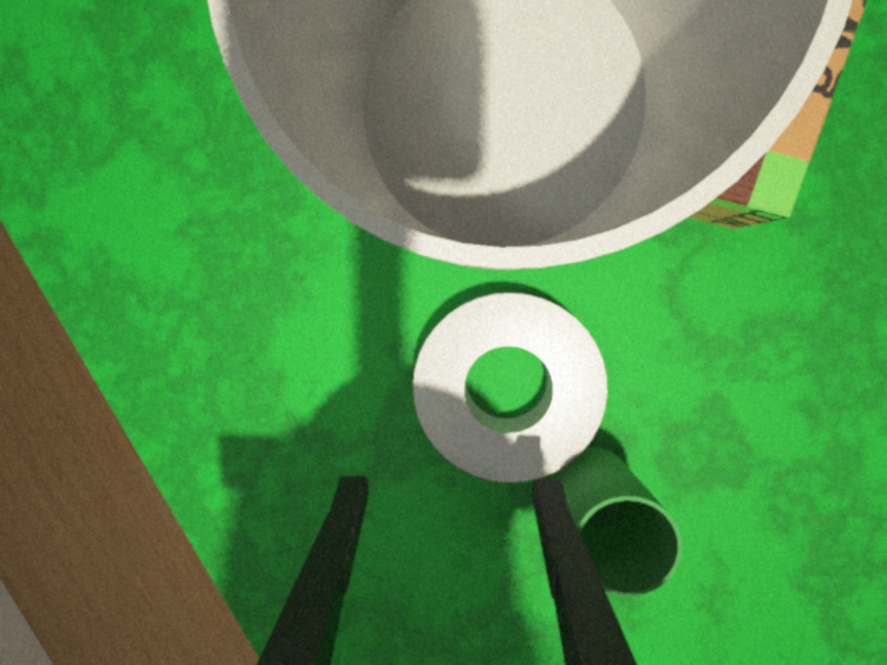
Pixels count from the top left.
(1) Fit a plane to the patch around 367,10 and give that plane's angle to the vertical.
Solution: 6 deg.
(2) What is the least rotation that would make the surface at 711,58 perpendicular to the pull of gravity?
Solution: 87 deg.
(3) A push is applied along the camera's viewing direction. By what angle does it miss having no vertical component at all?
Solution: 82 deg.
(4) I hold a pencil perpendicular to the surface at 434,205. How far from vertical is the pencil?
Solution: 0 deg.
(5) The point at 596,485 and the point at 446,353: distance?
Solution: 66 millimeters.
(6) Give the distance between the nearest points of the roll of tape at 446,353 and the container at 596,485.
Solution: 4 millimeters.
